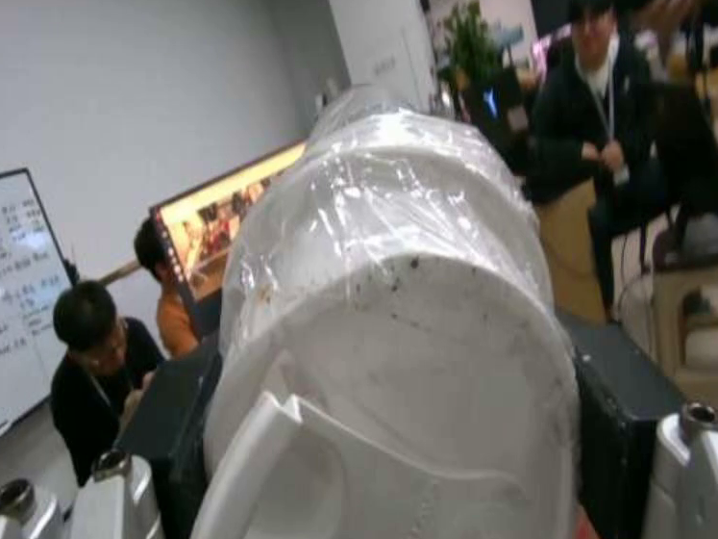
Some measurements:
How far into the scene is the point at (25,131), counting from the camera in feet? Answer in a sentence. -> From the viewpoint of this photo, the point at (25,131) is 7.9 ft away.
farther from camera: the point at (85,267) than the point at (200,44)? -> Nope.
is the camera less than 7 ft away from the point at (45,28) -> Nope.
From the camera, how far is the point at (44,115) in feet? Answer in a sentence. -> The camera sees the point at (44,115) at a depth of 8.4 ft.
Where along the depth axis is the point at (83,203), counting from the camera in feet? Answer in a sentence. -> The point at (83,203) has a depth from the camera of 8.8 ft.
